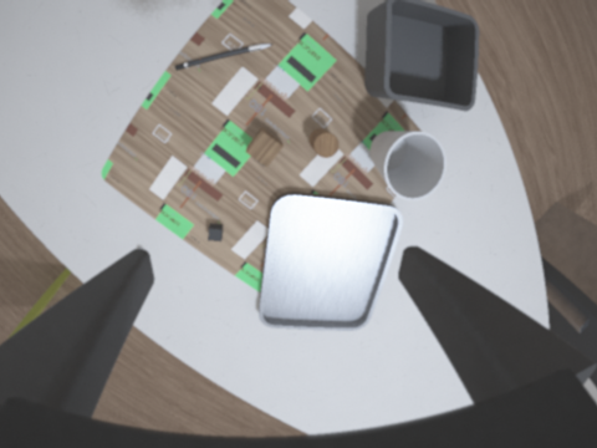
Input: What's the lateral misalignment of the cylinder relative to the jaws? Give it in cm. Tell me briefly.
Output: Close to 7.1 centimetres right.
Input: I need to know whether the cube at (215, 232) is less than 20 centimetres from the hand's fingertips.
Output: no
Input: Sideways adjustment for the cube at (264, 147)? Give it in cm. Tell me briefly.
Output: From here, 0.2 centimetres left.
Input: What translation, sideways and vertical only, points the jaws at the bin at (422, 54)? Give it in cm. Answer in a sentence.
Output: The move is 21.8 centimetres right and 12.3 centimetres up.
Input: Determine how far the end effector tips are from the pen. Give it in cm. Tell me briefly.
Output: Around 34.9 centimetres, I'd say.
